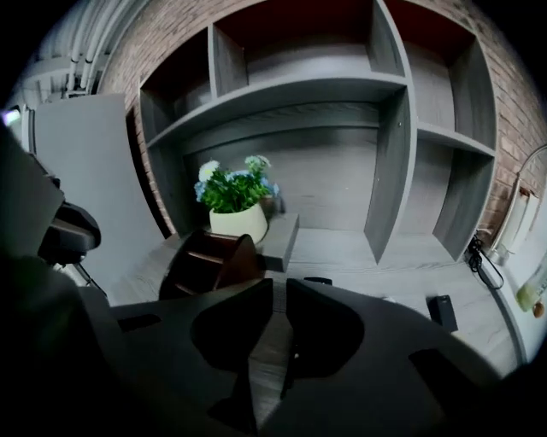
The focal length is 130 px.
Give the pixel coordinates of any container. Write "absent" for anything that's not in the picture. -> <210, 260>
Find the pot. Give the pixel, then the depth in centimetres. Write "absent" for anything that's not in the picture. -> <238, 224>, 25cm
